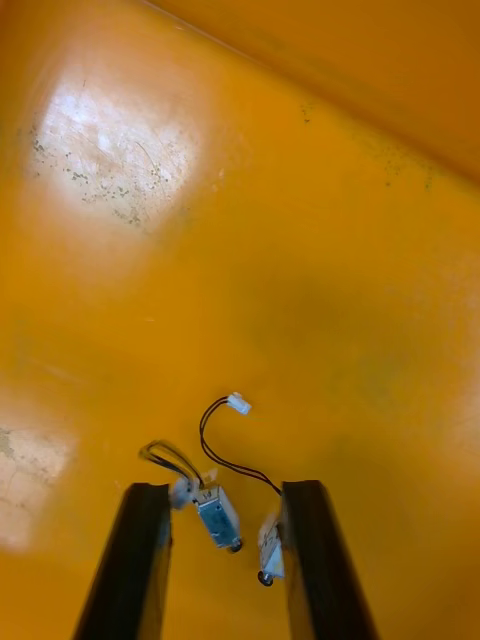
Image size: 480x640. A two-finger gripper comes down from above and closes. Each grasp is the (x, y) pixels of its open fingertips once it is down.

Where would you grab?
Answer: [[162, 533], [258, 491]]

